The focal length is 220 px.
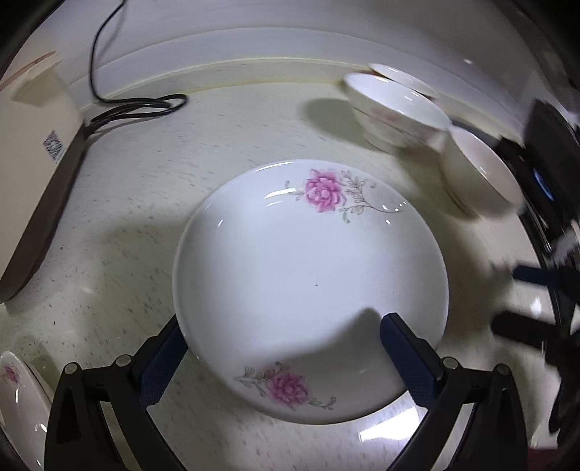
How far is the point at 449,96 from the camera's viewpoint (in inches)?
12.10

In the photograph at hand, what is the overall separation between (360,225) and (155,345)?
127 millimetres

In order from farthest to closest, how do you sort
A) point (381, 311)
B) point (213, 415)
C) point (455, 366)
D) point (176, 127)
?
point (176, 127) → point (381, 311) → point (213, 415) → point (455, 366)

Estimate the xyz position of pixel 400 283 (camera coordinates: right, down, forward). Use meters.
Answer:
(0.066, 0.021, 0.117)

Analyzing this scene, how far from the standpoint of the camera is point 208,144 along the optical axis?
0.18 m

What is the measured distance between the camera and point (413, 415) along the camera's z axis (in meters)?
0.09

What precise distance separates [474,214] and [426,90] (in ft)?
0.67

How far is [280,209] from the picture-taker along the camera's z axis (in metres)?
0.13

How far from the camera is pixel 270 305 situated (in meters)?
0.11

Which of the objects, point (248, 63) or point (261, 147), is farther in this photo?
point (248, 63)

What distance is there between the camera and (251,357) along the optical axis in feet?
0.31

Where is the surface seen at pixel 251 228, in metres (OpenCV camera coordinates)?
(-0.020, -0.011, 0.126)

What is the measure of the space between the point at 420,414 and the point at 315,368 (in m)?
0.08

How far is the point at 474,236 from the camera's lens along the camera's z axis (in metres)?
0.15

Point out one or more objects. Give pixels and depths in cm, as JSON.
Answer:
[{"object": "flowered plate", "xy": [308, 283], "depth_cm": 12.1}, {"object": "speckled counter", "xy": [120, 217], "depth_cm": 13.4}]

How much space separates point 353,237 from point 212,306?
0.293 ft

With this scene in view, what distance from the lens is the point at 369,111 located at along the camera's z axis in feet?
0.50

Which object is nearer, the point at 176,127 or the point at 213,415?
the point at 213,415
